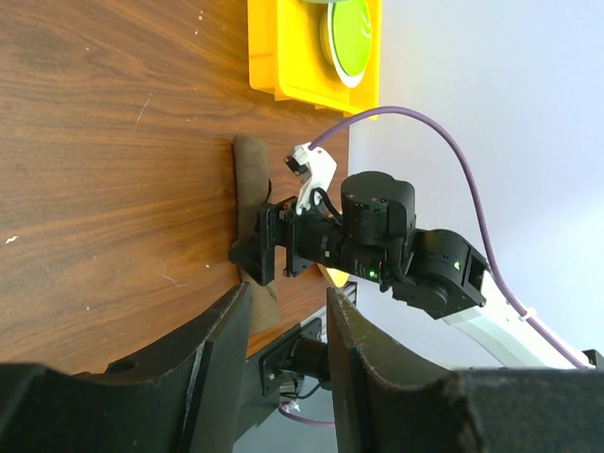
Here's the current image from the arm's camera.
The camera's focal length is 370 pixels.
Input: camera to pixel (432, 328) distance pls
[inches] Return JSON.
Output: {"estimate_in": 32.7}
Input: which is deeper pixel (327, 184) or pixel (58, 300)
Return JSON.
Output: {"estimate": "pixel (327, 184)"}
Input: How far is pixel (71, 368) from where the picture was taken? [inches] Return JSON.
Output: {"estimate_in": 12.7}
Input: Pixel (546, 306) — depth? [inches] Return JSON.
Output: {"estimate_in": 27.7}
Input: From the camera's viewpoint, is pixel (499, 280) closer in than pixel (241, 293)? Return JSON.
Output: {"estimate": false}
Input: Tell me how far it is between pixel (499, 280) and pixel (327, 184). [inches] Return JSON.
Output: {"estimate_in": 8.5}
